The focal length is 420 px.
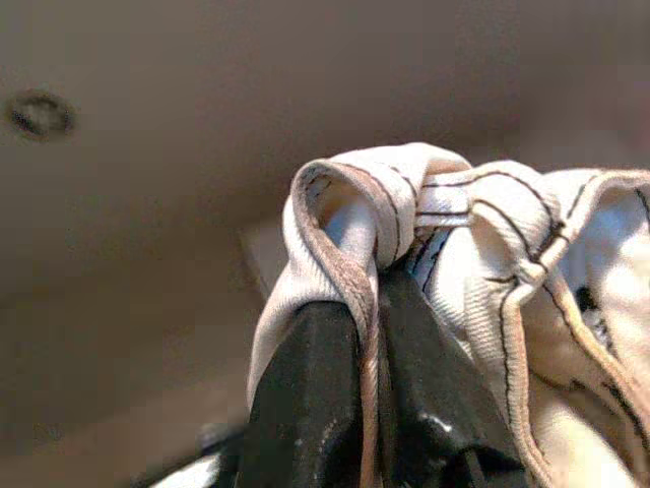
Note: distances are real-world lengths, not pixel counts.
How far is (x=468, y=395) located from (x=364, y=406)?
0.017 meters

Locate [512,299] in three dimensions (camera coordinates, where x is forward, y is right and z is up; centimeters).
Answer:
(8.1, 3.6, -1.1)

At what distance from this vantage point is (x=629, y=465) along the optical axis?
3.37 inches

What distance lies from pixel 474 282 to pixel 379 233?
2.3 centimetres

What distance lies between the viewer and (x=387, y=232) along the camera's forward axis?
0.089 metres

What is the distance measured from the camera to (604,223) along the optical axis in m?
0.098

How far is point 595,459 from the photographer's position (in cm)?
8.9

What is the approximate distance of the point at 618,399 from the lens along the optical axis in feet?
0.291

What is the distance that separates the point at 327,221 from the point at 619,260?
69mm

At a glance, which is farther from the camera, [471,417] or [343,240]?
[343,240]

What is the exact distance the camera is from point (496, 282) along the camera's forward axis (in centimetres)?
8.5

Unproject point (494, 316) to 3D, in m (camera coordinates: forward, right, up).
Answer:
(0.083, 0.033, -0.015)

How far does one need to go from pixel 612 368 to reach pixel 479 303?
1.31 inches

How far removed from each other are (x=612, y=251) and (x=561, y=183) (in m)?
0.023

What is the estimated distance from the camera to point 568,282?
0.095m

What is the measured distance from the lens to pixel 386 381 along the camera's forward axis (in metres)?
0.069

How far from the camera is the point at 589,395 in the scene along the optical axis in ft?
0.303

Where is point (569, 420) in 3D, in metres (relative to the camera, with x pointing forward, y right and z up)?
(0.093, 0.055, -0.040)

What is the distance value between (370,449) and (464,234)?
0.051 meters
